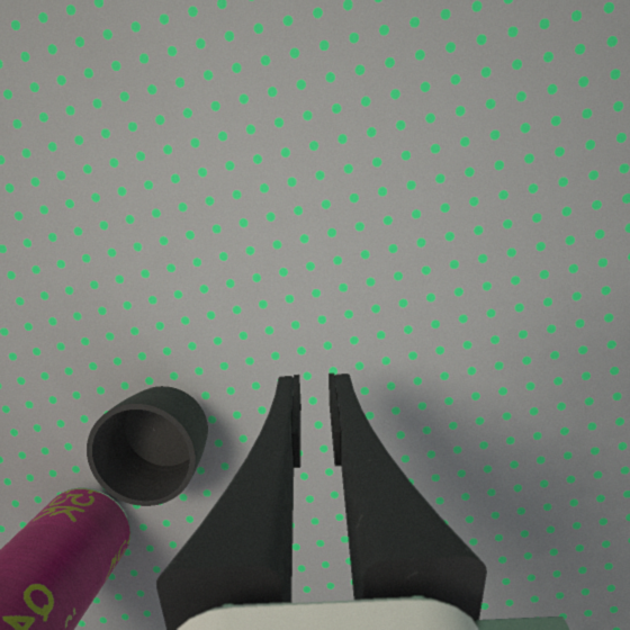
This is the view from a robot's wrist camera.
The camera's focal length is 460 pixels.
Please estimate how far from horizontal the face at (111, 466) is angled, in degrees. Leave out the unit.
87

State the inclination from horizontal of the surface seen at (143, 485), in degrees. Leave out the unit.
86

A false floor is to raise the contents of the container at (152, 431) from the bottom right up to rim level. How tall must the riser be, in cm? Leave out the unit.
3.1

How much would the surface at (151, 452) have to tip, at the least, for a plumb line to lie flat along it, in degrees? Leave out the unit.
90

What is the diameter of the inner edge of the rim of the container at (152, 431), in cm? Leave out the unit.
5.0

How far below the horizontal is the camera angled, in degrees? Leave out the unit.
79

